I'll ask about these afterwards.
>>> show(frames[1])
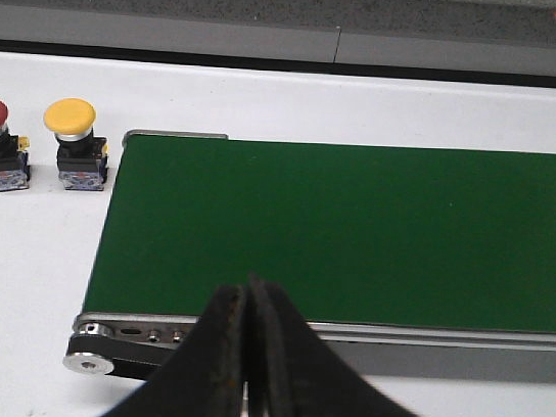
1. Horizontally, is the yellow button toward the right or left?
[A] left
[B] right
[A]
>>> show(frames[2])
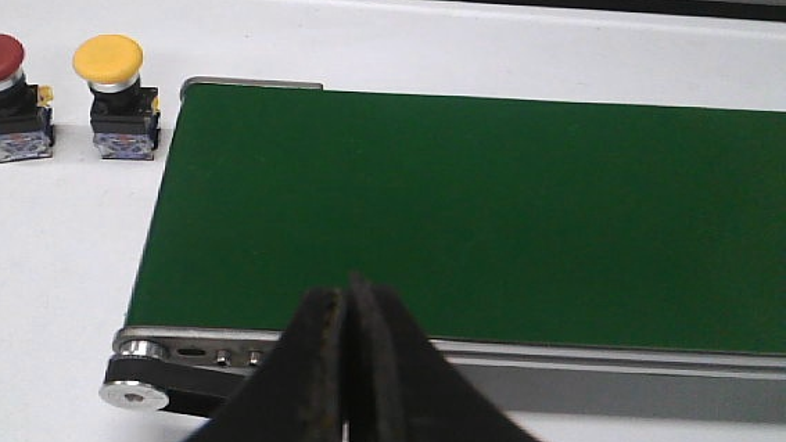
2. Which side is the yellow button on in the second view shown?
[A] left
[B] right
[A]
